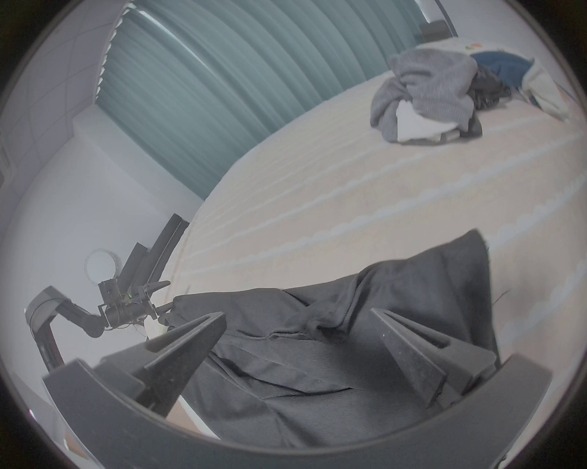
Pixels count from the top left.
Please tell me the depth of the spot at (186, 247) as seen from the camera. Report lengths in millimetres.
677

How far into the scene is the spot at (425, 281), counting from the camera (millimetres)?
104

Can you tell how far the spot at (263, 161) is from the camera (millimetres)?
703

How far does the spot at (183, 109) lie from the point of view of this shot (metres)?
1.167

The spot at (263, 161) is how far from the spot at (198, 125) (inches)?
53.6

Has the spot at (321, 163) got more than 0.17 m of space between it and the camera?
yes

